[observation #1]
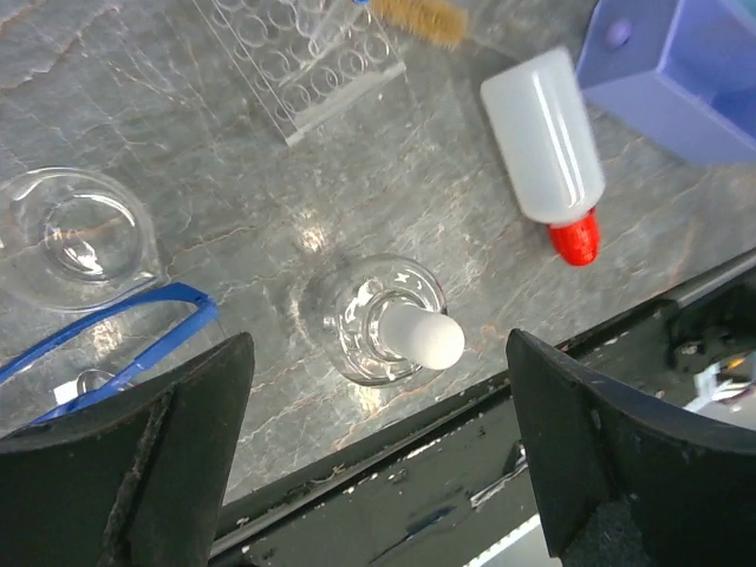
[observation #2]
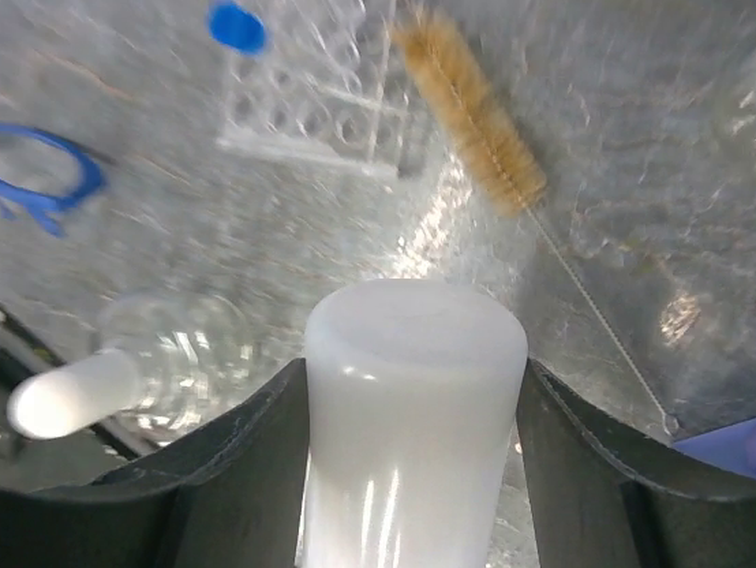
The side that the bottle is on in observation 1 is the right.
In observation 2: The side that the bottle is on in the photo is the left.
